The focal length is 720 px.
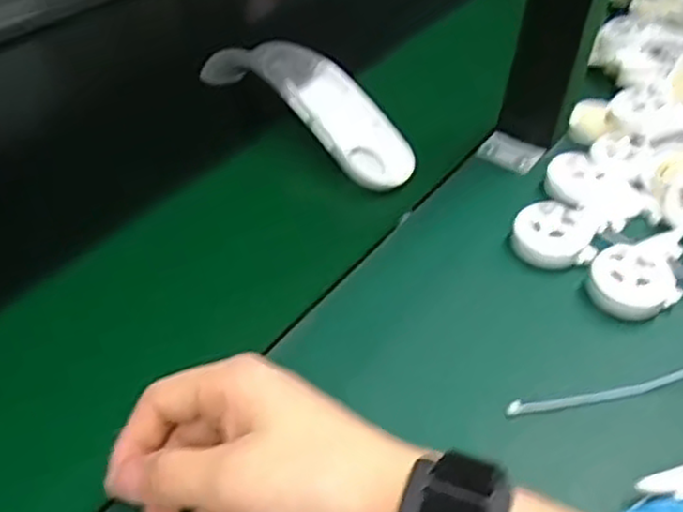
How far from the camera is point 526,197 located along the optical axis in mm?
487

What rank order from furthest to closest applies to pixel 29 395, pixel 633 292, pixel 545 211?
pixel 29 395 → pixel 545 211 → pixel 633 292

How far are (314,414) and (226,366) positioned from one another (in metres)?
0.04

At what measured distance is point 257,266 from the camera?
0.53 m

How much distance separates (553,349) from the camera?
1.366ft

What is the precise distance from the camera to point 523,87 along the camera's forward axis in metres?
0.51

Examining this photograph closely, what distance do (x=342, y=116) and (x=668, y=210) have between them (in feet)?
0.76

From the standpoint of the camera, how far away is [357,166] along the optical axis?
497 millimetres

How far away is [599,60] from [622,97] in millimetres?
87

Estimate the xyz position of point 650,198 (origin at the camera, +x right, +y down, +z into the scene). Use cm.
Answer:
(20.6, -3.8, 48.2)

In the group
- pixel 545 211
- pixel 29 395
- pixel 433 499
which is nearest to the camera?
pixel 433 499

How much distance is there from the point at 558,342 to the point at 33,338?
34.6cm

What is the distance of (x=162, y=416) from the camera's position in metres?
0.29

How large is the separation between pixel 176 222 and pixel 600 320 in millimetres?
289

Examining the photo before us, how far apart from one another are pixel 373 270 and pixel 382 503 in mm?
201

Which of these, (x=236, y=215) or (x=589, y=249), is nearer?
(x=589, y=249)

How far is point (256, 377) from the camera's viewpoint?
11.06 inches

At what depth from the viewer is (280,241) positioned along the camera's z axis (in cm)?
53.2

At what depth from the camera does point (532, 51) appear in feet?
1.62

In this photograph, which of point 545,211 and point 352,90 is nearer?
point 545,211

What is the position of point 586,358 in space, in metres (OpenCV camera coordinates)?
(0.140, 0.059, 0.413)

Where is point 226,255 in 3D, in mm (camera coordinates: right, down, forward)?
(-83, 0, 525)

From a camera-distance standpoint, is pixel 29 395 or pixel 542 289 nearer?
pixel 542 289
